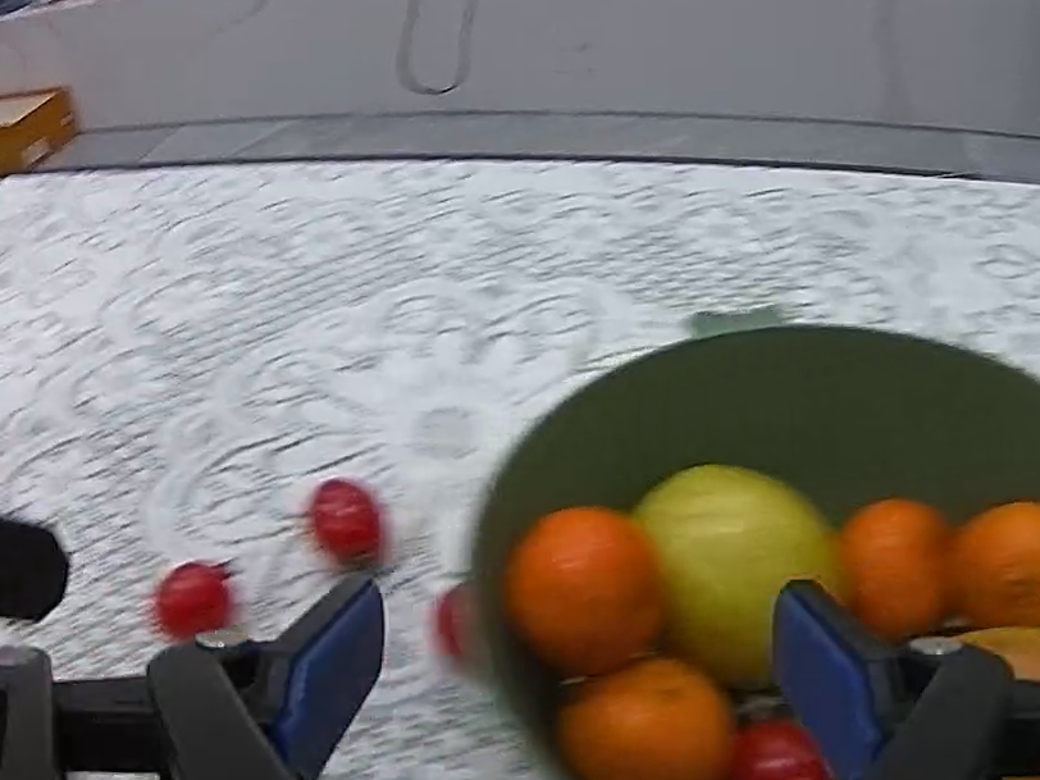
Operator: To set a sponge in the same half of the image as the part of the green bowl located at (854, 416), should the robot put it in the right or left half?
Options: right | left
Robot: right
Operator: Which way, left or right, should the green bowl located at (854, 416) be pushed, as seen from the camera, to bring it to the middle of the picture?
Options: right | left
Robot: left
